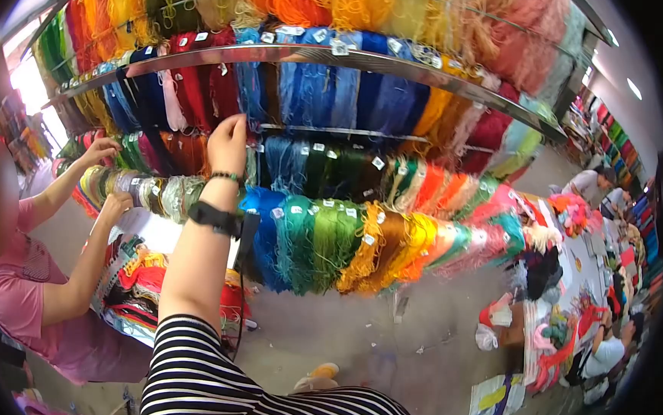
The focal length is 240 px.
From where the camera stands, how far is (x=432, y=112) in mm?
427

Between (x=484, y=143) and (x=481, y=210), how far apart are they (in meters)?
0.259

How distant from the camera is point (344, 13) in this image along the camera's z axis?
294mm

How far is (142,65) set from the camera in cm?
61.0

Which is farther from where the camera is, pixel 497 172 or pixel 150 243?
pixel 497 172

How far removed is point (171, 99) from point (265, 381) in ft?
4.761

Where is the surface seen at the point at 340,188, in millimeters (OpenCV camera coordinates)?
(26, -52, 647)

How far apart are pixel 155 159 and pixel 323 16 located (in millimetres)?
698

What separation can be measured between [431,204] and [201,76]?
0.693m

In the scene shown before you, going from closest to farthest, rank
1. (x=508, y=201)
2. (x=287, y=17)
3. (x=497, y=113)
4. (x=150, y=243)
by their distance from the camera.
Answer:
(x=287, y=17) < (x=497, y=113) < (x=150, y=243) < (x=508, y=201)

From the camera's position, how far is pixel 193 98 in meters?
0.448

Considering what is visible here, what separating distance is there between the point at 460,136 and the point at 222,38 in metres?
0.541

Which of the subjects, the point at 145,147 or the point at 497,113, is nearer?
the point at 497,113

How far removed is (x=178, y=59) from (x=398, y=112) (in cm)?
85.1

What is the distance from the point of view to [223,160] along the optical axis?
1.113 ft

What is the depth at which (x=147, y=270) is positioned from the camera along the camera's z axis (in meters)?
0.431

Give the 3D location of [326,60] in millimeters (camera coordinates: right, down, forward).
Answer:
(-10, -437, 599)

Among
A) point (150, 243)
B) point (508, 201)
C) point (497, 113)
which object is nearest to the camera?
point (497, 113)

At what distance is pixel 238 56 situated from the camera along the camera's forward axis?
141.1cm

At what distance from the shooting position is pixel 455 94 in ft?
1.267

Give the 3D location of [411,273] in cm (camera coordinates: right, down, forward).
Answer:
(22.7, 18.3, 61.5)

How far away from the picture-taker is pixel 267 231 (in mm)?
517

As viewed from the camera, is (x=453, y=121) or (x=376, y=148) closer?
(x=453, y=121)
